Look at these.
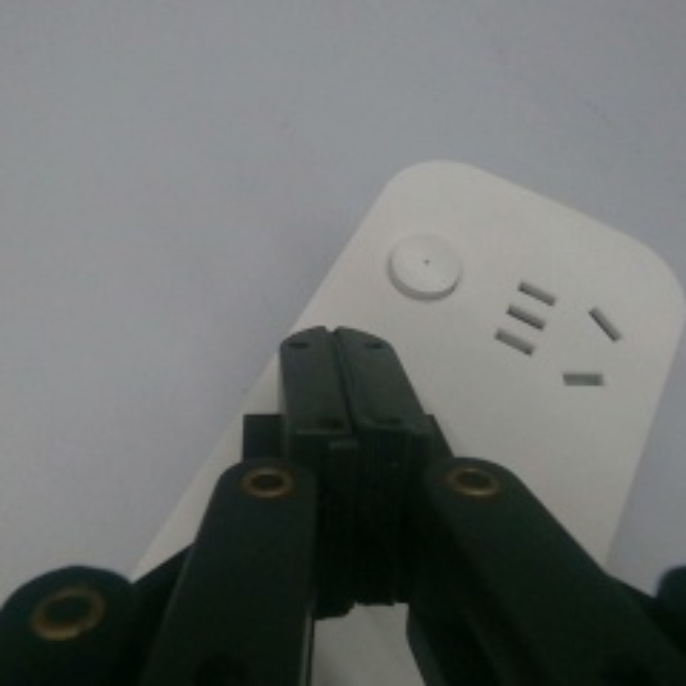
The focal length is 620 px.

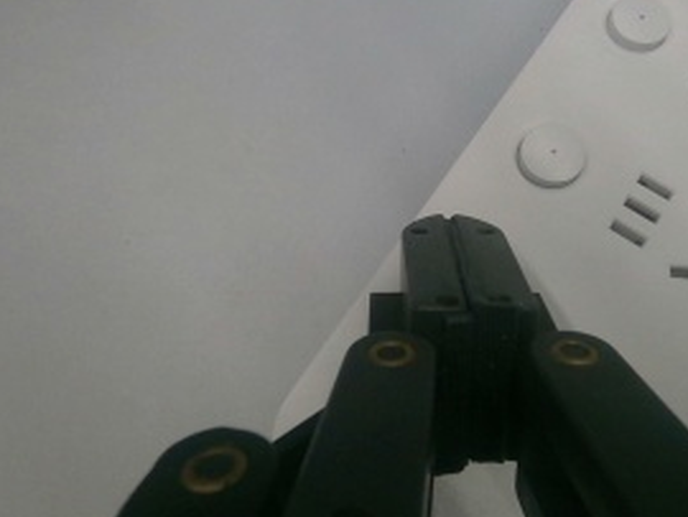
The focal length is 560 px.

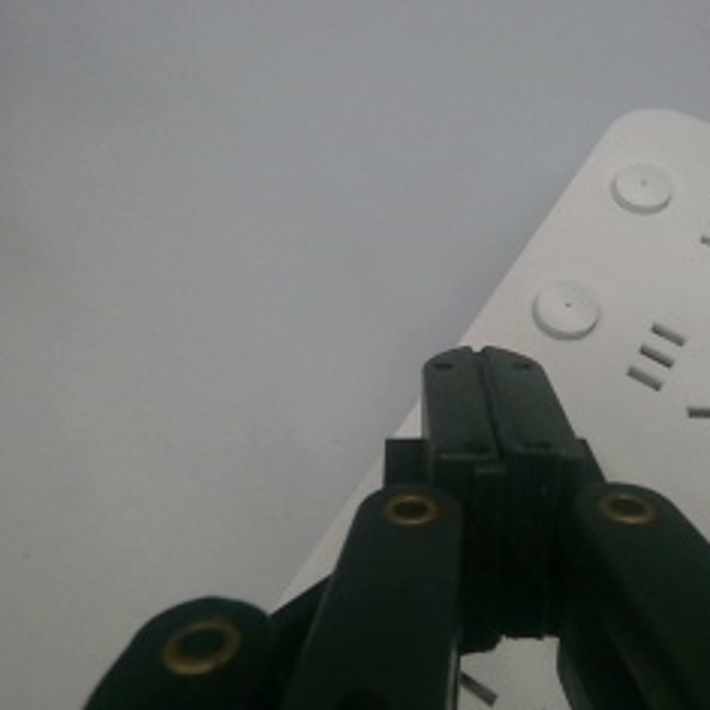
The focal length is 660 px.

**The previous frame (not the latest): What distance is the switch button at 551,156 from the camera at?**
Roughly 4.7 inches.

